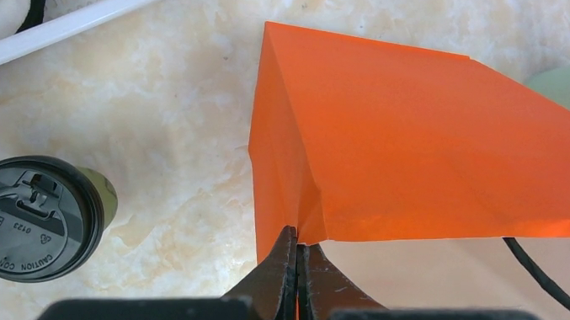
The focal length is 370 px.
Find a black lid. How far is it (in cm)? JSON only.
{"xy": [30, 211], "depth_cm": 24.6}
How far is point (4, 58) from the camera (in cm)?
24.5
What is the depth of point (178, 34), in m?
0.362
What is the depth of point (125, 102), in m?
0.357
